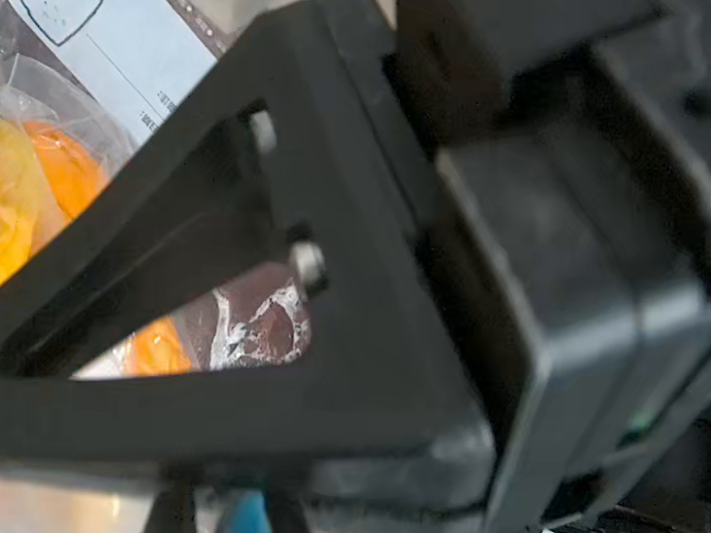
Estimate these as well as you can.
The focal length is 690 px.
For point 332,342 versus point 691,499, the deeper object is point 691,499.
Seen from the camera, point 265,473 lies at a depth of 3.4 inches.
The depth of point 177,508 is 3.6 inches.
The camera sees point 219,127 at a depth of 4.0 inches.
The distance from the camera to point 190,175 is 4.1 inches.
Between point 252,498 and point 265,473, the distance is 0.3 inches.
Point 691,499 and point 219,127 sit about 15.3 inches from each other.
